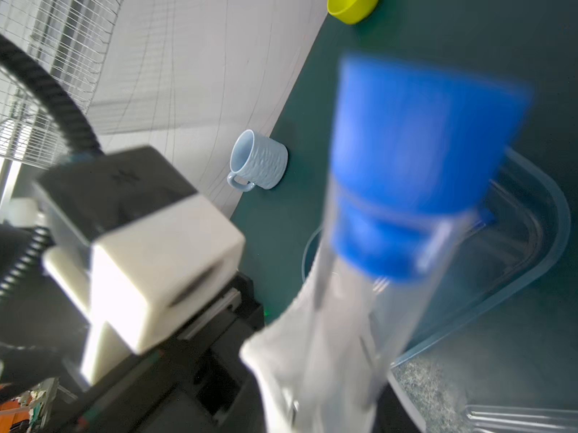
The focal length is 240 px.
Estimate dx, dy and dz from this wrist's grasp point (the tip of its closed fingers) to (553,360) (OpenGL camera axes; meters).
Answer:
(0.201, -0.058, -0.080)

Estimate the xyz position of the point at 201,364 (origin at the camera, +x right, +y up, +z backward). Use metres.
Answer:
(-0.030, -0.048, -0.088)

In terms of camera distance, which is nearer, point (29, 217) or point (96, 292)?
point (96, 292)

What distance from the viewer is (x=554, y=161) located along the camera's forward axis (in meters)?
0.202

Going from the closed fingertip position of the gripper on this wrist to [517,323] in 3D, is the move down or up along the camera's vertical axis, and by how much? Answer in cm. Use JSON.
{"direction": "down", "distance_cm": 3.9}

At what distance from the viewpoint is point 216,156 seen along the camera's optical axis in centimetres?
61.2

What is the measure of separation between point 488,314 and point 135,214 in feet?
0.930

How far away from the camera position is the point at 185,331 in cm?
10.2

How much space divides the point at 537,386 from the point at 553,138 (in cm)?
20.6

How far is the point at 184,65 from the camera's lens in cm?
50.7

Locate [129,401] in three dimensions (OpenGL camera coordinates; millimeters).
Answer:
(-51, -55, -84)

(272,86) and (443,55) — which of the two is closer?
(443,55)

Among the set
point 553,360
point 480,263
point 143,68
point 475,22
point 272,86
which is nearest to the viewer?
point 553,360

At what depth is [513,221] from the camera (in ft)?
0.695

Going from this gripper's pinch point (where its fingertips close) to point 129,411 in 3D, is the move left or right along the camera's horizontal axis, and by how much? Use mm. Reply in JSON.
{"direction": "left", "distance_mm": 59}

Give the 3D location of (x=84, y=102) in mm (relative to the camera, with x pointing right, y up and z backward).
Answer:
(-361, 190, -465)

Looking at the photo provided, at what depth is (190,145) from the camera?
1.896ft

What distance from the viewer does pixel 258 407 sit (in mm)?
76

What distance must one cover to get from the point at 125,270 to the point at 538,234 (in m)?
0.294

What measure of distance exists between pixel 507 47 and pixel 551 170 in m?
0.153

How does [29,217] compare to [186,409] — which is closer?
[186,409]

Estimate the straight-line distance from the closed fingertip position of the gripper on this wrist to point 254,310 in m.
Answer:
0.038

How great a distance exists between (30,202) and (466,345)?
0.316 metres

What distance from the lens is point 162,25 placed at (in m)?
0.467

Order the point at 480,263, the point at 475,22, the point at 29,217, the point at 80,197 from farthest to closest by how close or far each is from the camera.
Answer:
the point at 475,22 > the point at 480,263 > the point at 29,217 > the point at 80,197

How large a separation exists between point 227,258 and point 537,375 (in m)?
0.266

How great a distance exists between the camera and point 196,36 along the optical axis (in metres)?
0.494
